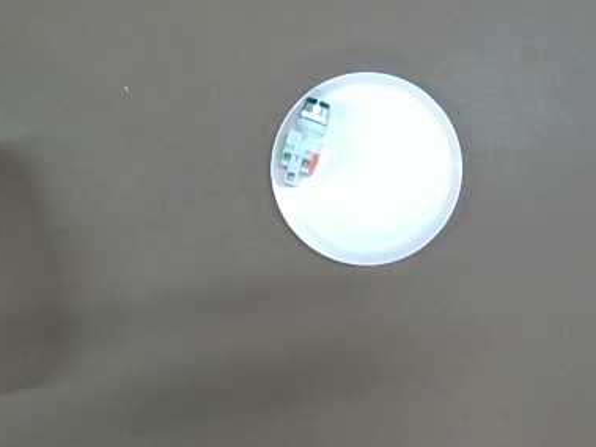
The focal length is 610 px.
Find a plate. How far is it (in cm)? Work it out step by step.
Position in the image: (379, 195)
Edge pixels: (366, 73), (366, 265)
Apparent span = 265 - 73 = 192 px
Real span ≈ 18.5 cm
Depth = focal length * real span / apparent span = 610 * 18.5 / 192 = 58.8 cm
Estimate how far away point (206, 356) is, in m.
0.63
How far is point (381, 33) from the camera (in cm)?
58.8
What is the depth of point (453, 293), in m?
0.62
